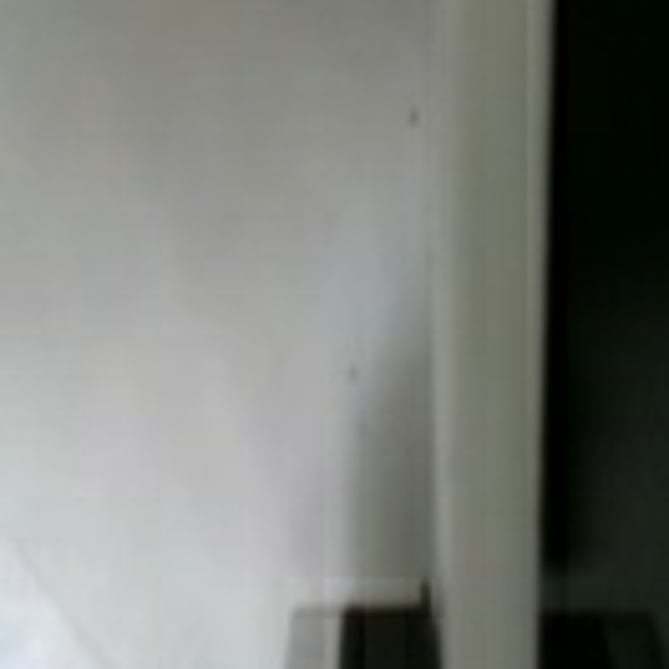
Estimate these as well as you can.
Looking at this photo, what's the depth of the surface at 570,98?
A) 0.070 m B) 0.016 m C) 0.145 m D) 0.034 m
A
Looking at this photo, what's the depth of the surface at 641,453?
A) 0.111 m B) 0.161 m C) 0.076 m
C
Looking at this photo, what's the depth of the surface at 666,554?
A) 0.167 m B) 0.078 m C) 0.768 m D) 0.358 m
B
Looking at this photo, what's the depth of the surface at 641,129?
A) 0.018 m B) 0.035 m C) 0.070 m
C
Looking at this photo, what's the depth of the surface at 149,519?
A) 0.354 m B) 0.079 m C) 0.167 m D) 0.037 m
B
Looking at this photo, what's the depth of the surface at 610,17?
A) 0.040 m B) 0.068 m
B
